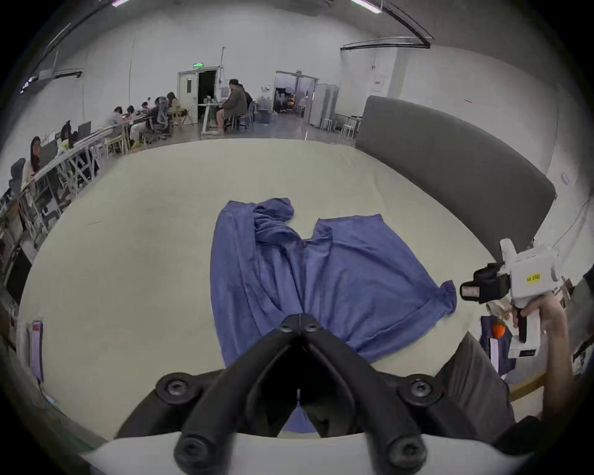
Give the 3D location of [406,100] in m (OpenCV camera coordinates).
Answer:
(4.549, -5.767, 4.906)

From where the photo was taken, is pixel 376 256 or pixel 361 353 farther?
pixel 376 256

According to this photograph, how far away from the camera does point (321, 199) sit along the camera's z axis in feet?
1.826

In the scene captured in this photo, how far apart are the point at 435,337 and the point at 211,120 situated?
4878mm

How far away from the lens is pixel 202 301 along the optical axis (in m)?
0.254

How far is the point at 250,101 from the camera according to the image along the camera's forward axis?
3.208 meters

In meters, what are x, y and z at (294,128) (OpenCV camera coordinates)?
(-0.096, -3.586, 5.059)

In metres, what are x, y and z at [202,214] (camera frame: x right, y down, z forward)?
(-0.249, -0.062, 0.420)

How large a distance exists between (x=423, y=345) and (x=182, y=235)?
0.556 m

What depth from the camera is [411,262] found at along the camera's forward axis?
387 mm

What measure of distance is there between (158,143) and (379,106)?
14.110 ft

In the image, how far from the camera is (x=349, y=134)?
547.0cm

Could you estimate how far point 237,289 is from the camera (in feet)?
0.930

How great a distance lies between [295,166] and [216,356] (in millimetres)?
752

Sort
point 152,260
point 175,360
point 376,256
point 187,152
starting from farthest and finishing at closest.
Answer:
point 187,152
point 376,256
point 152,260
point 175,360

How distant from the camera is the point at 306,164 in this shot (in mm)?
805

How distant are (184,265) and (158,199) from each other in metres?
0.319

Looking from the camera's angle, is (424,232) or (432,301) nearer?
(432,301)

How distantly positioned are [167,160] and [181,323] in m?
0.895

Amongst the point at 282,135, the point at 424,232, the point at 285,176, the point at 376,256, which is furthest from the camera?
the point at 282,135

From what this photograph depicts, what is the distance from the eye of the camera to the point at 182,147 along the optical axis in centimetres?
90.5

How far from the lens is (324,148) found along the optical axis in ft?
3.768
